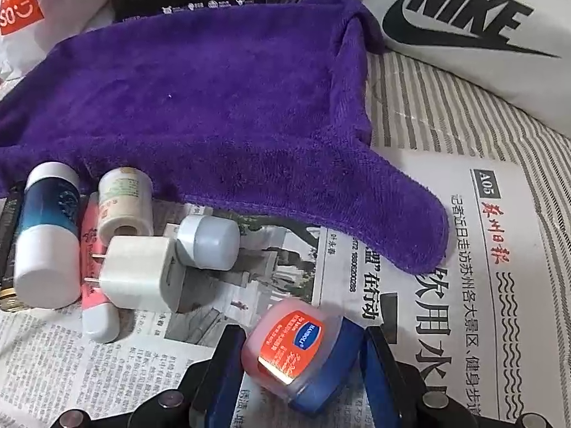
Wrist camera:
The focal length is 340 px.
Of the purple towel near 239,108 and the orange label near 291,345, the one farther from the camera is the purple towel.
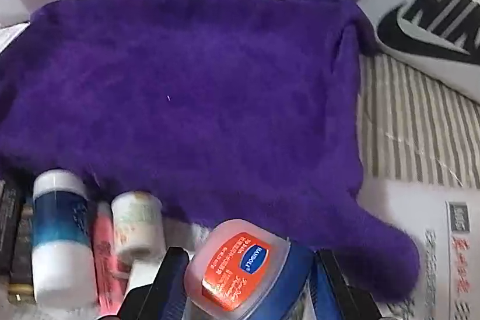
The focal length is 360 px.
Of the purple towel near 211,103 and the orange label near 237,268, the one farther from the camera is the purple towel.
